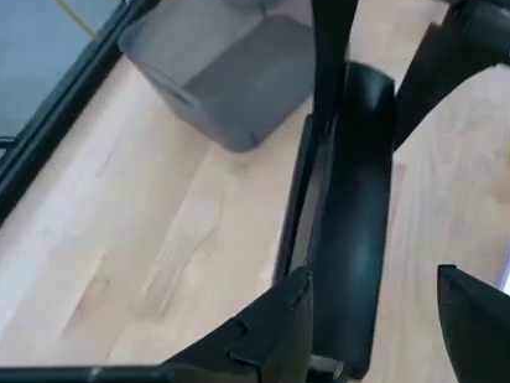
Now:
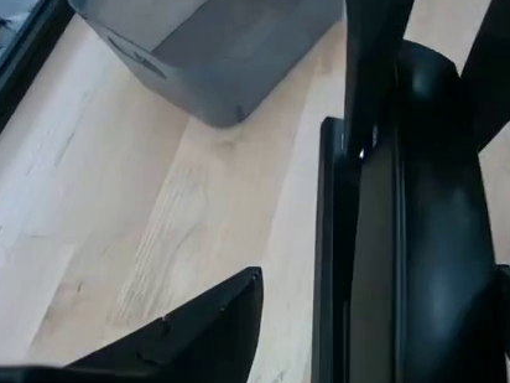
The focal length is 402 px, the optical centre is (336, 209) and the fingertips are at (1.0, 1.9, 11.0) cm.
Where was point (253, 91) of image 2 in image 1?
[265, 119]
